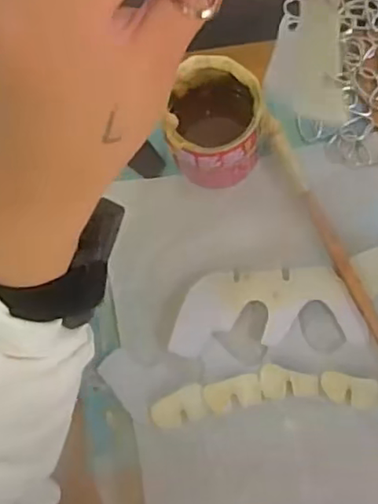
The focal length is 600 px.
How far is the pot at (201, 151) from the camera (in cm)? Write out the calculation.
Endpoints: (212, 55), (212, 188)
Actual size ≈ 9.0 cm
Apparent size = 188 - 55 = 133 px
Distance = focal length * actual size / apparent size = 600 * 9.0 / 133 = 40.6 cm
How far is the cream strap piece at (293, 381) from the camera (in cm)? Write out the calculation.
Endpoints: (259, 383), (318, 379)
Actual size ≈ 3.8 cm
Apparent size = sqrt((318 - 259)^2 + (383 - 379)^2) = 59 px
Distance = focal length * actual size / apparent size = 600 * 3.8 / 59 = 38.6 cm
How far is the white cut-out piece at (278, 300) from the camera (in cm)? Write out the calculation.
Endpoints: (168, 340), (366, 328)
Actual size ≈ 13.1 cm
Apparent size = sqrt((366 - 168)^2 + (340 - 328)^2) = 198 px
Distance = focal length * actual size / apparent size = 600 * 13.1 / 198 = 39.7 cm
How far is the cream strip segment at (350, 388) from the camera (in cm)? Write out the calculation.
Endpoints: (319, 384), (377, 396)
Actual size ≈ 3.9 cm
Apparent size = sqrt((377 - 319)^2 + (396 - 384)^2) = 59 px
Distance = focal length * actual size / apparent size = 600 * 3.9 / 59 = 39.7 cm
